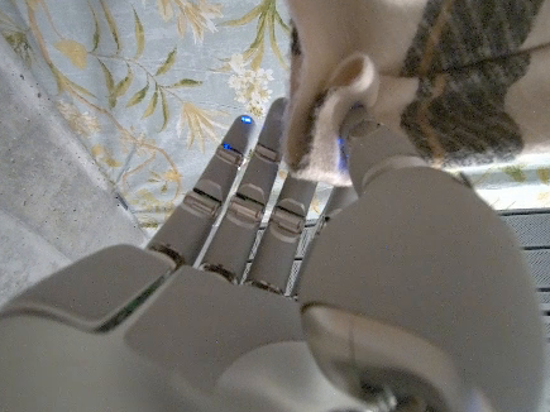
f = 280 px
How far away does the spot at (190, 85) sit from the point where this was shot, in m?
Roughly 0.479 metres.

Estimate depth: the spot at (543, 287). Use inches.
I'd say 48.1 inches.

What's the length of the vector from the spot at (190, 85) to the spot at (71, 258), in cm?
Looks like 40.5 centimetres.

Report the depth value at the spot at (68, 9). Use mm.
416 millimetres, roughly.

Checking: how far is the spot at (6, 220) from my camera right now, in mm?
Roughly 467 millimetres from the viewpoint.

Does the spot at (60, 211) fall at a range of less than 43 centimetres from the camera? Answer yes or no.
no

